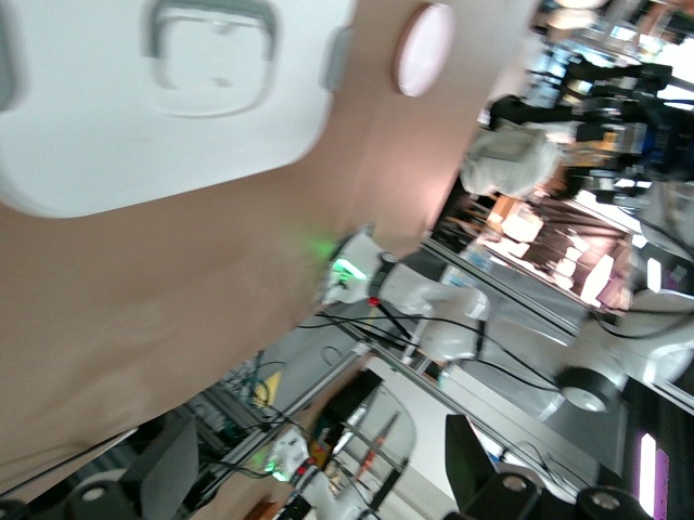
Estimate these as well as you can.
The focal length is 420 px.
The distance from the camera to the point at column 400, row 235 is 1485 millimeters.
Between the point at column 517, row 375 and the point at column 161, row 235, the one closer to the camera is the point at column 161, row 235.
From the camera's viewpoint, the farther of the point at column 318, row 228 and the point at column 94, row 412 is the point at column 318, row 228.
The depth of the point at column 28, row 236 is 441 millimeters.
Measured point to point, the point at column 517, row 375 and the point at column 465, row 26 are 821 millimeters apart.
